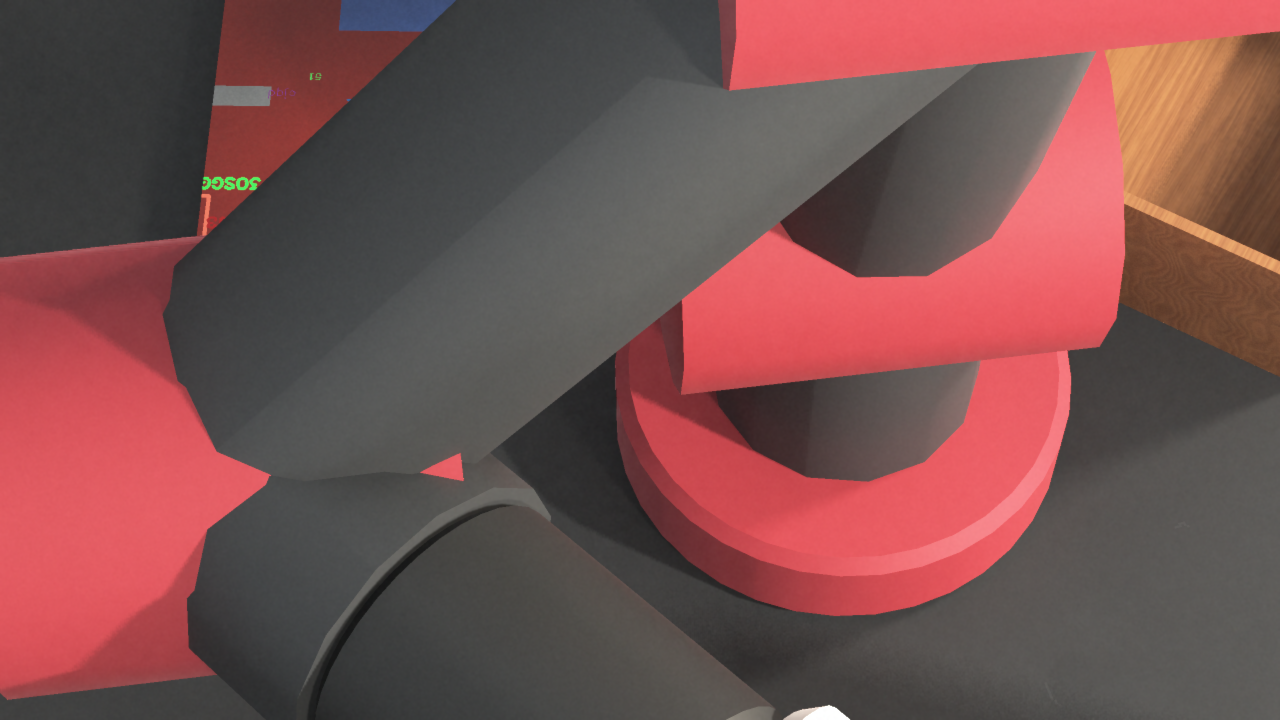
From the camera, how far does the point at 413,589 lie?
1.886ft

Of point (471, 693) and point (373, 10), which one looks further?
point (373, 10)

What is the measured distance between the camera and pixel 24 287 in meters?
0.609

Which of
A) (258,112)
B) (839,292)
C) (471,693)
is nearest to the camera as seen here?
(471,693)

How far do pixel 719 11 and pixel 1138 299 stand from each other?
37.3cm

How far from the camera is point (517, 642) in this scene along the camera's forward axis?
56.6 cm

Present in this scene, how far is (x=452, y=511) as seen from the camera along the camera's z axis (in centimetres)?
58.6

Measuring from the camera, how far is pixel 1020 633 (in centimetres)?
79.5

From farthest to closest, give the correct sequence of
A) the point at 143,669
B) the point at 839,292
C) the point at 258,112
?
the point at 258,112
the point at 839,292
the point at 143,669

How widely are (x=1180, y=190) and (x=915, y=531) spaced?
0.171 m

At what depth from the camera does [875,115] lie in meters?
0.523

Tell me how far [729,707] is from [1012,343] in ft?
0.579

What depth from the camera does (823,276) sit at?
670mm

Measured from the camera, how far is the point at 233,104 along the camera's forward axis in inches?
34.59

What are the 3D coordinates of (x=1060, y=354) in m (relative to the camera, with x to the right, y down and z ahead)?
(0.125, -0.002, 0.804)

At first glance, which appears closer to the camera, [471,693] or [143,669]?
[471,693]

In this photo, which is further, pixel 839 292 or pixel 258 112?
pixel 258 112

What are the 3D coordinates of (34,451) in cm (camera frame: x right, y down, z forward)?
(-13.2, 2.0, 58.6)

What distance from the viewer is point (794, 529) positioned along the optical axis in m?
0.774

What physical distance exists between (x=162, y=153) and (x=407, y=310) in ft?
1.141

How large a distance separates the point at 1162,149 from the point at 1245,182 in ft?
0.094

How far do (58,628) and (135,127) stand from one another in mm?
321

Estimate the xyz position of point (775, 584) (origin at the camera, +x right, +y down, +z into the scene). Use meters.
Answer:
(0.039, 0.065, 0.784)
